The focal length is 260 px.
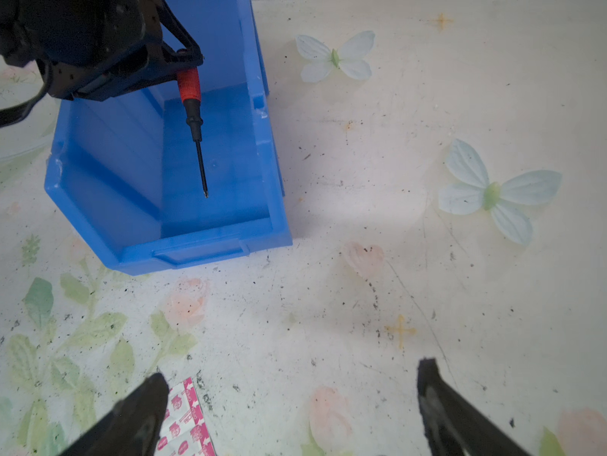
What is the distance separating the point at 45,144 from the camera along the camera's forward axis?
32.9 cm

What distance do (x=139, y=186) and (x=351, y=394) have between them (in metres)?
0.264

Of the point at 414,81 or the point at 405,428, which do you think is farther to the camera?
the point at 414,81

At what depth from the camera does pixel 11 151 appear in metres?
0.329

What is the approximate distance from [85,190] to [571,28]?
0.540 metres

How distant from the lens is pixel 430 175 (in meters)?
0.273

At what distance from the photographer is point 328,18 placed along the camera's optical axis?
37.1 centimetres

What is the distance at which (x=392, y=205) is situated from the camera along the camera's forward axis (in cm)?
26.4

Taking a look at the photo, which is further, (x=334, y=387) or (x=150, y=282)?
(x=150, y=282)

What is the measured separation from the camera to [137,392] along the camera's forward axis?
0.077 meters

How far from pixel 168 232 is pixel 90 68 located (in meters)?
0.150

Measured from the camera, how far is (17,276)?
0.264 metres

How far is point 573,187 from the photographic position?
0.258 metres

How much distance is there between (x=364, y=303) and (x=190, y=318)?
16.4 cm

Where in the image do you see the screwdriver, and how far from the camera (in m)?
(191, 103), 0.212 m

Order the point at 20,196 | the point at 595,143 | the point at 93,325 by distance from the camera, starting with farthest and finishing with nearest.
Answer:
the point at 20,196
the point at 595,143
the point at 93,325

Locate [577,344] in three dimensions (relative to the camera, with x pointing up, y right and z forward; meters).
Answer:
(-0.088, 0.221, 0.210)

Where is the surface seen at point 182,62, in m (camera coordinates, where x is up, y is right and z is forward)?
(0.120, -0.095, 0.201)
